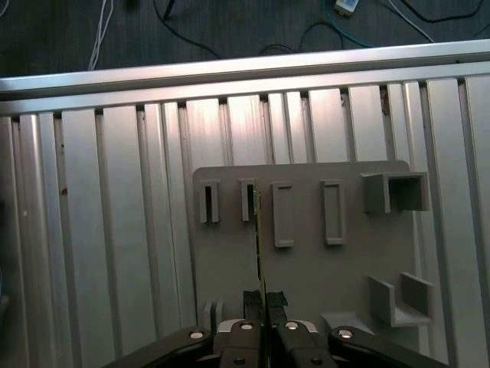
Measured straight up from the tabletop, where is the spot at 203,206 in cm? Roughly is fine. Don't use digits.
three centimetres
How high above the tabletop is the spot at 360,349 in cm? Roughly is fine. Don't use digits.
nineteen centimetres
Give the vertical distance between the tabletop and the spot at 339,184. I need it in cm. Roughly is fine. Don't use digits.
two centimetres
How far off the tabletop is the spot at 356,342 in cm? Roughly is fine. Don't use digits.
nineteen centimetres
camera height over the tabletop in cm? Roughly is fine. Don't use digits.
twenty-nine centimetres
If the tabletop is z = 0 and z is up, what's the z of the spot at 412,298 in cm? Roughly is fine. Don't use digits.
two centimetres
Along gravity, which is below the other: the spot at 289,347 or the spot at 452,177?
the spot at 452,177
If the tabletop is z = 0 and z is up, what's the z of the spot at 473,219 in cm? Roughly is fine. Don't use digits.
zero centimetres
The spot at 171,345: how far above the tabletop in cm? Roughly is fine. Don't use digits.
nineteen centimetres
